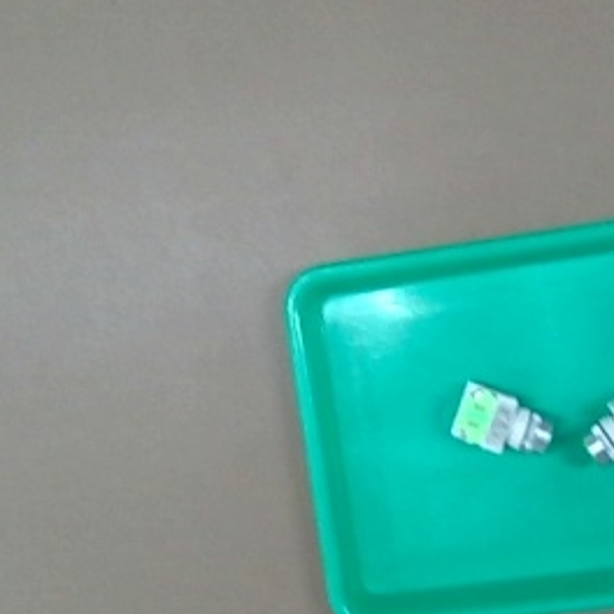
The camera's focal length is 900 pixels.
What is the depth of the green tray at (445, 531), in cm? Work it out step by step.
Real size ≈ 25.1 cm
Edge pixels: (537, 233), (591, 608)
Size in pixels = sqrt((591 - 537)^2 + (608 - 233)^2) = 379 px
Depth = focal length * real size / size in pixels = 900 * 25.1 / 379 = 59.6 cm
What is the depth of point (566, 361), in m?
0.614
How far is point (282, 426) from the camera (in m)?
0.633
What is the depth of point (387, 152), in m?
0.616
